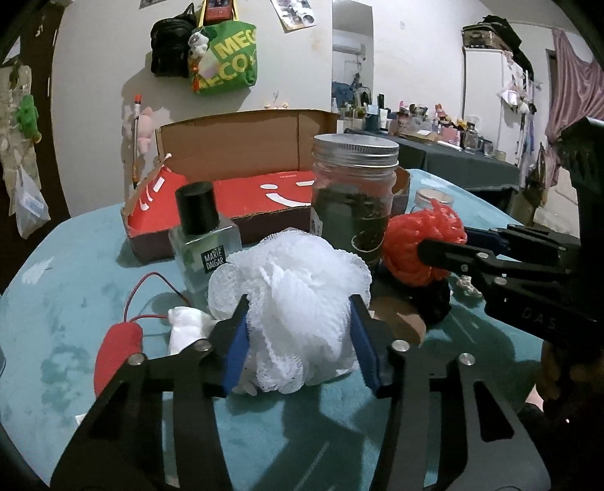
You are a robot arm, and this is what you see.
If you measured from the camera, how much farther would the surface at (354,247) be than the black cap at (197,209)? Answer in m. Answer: 0.023
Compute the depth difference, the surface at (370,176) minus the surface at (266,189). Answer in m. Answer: -0.277
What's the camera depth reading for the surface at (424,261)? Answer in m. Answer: 0.141
